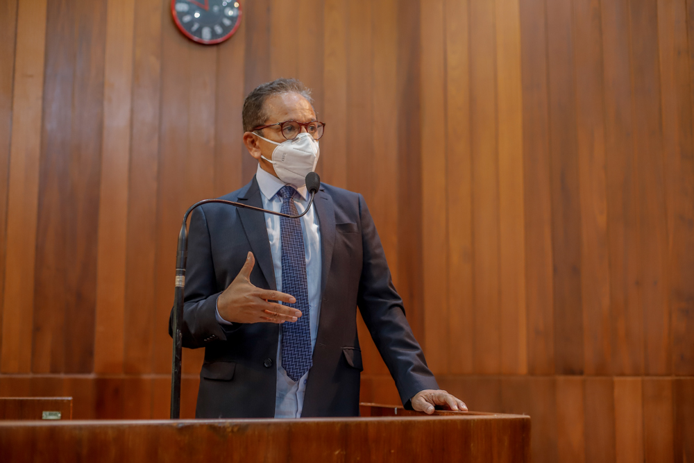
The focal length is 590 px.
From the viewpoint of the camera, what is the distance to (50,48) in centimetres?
268

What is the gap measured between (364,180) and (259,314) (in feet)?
5.20

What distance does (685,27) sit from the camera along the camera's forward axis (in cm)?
291

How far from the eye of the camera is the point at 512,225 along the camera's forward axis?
9.18ft

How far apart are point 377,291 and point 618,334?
155 cm

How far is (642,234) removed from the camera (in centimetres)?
280

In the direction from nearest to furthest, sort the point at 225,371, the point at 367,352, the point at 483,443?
the point at 483,443, the point at 225,371, the point at 367,352

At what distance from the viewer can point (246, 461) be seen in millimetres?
917

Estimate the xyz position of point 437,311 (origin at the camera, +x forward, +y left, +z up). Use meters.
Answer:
(2.76, -0.42, -0.37)

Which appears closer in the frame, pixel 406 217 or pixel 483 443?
pixel 483 443

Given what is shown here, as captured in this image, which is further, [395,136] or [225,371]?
[395,136]

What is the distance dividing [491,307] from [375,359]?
23.3 inches

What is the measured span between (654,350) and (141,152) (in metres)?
2.52

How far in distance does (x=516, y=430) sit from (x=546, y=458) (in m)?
1.76

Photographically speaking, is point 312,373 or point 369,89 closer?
point 312,373

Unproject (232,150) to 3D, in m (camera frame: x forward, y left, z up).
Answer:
(2.75, 0.53, 0.38)

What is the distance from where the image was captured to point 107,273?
2.61 meters

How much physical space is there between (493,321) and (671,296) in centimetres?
84

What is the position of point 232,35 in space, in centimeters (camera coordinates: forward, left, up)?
(278, 54, 92)

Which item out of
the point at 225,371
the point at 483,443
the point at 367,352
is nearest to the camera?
the point at 483,443

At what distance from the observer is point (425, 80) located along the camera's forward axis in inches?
113

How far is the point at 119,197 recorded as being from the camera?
8.72 feet

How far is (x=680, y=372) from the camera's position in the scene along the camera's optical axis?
2723mm
